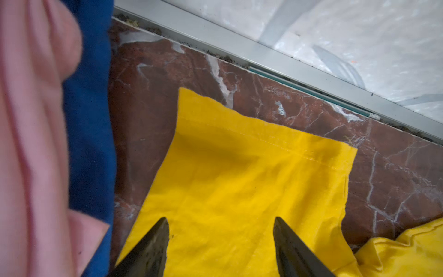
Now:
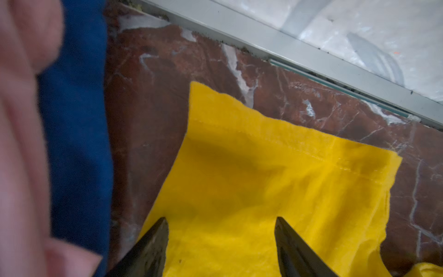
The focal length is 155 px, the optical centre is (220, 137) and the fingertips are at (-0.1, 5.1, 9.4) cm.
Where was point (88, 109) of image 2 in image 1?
[96, 109]
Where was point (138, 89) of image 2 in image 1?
[135, 93]
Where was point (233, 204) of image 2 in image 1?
[216, 188]
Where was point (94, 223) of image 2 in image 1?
[102, 201]
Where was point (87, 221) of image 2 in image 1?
[96, 199]
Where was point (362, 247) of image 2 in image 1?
[325, 224]
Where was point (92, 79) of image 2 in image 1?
[99, 85]
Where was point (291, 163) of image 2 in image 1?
[263, 153]
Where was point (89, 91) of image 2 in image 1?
[97, 94]
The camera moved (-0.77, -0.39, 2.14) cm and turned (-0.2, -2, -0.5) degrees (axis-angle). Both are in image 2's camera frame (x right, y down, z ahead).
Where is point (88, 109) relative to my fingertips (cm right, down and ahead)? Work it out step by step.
Same point in image 1: (96, 109)
Lens distortion: small
Without the rotation = (96, 109) rotated by (0.2, 2, 0.5) degrees = (105, 108)
Disparity in x = 105 - 88 = 17 px
Pixels from centre = 105 - 220 = -115 px
Depth = (focal length * move right - pixels from centre * move ahead) / disparity = (155 * (-0.77) - (-115) * 2.14) / 17 = (-119.35 - (-246.1)) / 17 = 126.75 / 17 = 7.5 cm
Right of the camera = (x - centre x) * depth / focal length = (88 - 220) * 7.5 / 155 = -6.4 cm
Down from the camera = (y - centre y) * depth / focal length = (109 - 137) * 7.5 / 155 = -1.4 cm
Offset = (right, down, depth) - fingertips = (-6.4, -1.4, 7.5) - (-0.1, 5.1, 9.4) = (-6.3, -6.5, -1.9) cm
Would closing now pinch that exact spot? no
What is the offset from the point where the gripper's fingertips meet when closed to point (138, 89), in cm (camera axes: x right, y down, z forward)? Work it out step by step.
Same point in image 1: (135, 93)
Lens distortion: small
Without the rotation = (135, 93) rotated by (0.2, 2, 0.5) degrees = (142, 93)
Disparity in x = 142 - 138 = 4 px, too small to triangulate
Estimated depth: about 9.7 cm
Right of the camera: about -5.1 cm
Down from the camera: about -2.8 cm
Offset = (right, down, depth) - fingertips = (-5.1, -2.8, 9.7) - (-0.1, 5.1, 9.4) = (-5.0, -7.9, 0.3) cm
Would closing now pinch that exact spot? no
